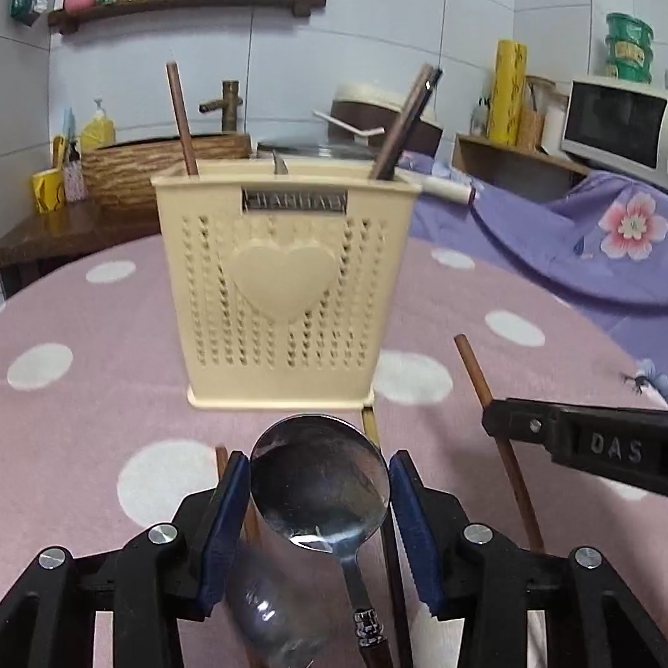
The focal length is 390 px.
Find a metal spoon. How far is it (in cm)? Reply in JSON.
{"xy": [320, 480], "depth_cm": 11.9}
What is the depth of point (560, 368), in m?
0.330
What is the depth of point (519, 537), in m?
0.186
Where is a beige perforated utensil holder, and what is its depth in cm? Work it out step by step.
Position in the image: (281, 267)
Edge pixels: (171, 285), (395, 282)
Size in the image = √((395 − 171)² + (285 − 282)²) = 224 px
Actual size ≈ 12.7 cm
Distance = focal length × actual size ÷ size in the image = 390 × 12.7 ÷ 224 = 22.1 cm
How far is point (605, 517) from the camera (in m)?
0.191
